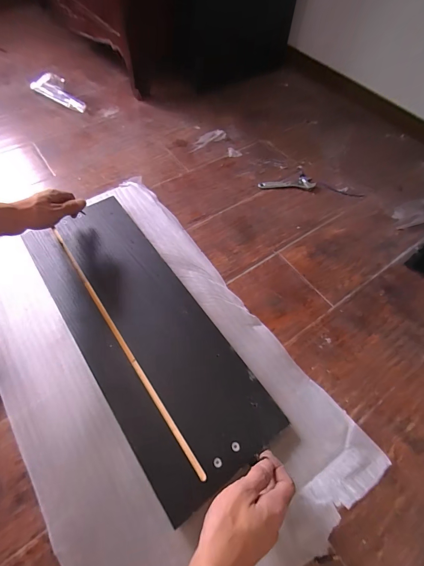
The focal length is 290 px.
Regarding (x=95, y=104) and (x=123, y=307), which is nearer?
(x=123, y=307)

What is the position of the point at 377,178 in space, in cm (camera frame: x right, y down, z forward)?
(43.2, -27.3, 75.1)

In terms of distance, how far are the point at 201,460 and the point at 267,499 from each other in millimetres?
124

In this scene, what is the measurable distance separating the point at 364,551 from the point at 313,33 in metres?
1.281

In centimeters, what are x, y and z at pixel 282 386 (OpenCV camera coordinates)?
(11.9, 17.6, 48.6)

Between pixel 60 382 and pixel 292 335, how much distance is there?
411 millimetres

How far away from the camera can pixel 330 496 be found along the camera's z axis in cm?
37.9

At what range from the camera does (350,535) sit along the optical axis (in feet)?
1.271

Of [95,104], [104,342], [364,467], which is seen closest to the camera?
[364,467]

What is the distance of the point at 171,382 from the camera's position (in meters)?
0.462

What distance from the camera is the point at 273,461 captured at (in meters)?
0.359

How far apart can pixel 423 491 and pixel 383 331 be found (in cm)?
24.6

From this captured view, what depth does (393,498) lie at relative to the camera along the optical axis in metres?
0.409

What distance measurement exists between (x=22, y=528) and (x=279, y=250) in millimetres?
615

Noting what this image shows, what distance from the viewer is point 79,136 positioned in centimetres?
80.8

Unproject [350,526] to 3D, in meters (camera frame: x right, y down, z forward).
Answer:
(0.189, 0.332, 0.392)

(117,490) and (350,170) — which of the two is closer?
(117,490)

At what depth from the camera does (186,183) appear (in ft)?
2.387

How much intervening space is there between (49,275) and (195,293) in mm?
275

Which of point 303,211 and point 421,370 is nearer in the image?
point 421,370

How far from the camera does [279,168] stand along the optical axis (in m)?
0.762

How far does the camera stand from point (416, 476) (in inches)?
16.67

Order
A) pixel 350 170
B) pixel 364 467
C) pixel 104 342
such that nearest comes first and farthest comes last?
1. pixel 364 467
2. pixel 104 342
3. pixel 350 170
